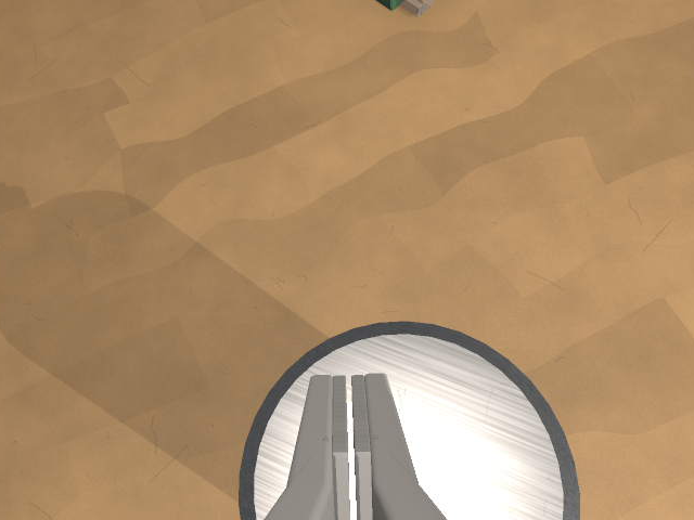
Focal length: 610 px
**Question:** The spot at pixel (433, 261) — depth, in centimetres?
**Answer:** About 26.4 centimetres from the camera.

**Question:** The can seen at (447, 420) — depth, in centimetres?
**Answer:** About 12.0 centimetres from the camera.

**Question:** The spot at pixel (629, 171) — depth, in centimetres?
**Answer:** About 27.4 centimetres from the camera.

**Question:** The spot at pixel (530, 312) — depth, in centimetres?
**Answer:** About 25.3 centimetres from the camera.

**Question:** The spot at pixel (315, 260) — depth, in centimetres?
**Answer:** About 26.9 centimetres from the camera.

**Question:** The spot at pixel (64, 505) — depth, in centimetres?
**Answer:** About 23.7 centimetres from the camera.

